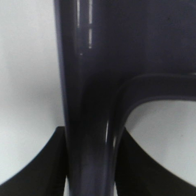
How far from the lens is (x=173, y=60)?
0.11m

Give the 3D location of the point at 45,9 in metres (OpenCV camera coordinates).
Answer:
(-0.026, -0.044, 0.099)

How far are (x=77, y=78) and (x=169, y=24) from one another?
2.13 inches

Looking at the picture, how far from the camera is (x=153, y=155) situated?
0.14 metres

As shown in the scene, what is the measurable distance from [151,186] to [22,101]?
90 millimetres

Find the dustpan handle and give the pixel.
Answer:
[85,102]

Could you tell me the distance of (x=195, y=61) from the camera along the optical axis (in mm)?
108

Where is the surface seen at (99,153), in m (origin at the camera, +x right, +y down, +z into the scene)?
(0.001, 0.033, 0.122)

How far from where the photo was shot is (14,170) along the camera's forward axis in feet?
0.51

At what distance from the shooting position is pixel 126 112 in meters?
0.12

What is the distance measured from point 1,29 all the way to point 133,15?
0.07 metres

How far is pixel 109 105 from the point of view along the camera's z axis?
0.388 feet

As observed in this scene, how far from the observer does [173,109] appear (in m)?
0.12

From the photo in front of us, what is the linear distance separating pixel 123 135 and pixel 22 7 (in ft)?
0.27

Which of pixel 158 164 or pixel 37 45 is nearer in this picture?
pixel 158 164

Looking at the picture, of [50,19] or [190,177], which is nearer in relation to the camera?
[50,19]

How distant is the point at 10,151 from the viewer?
14.7cm

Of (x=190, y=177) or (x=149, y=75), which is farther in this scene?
(x=190, y=177)
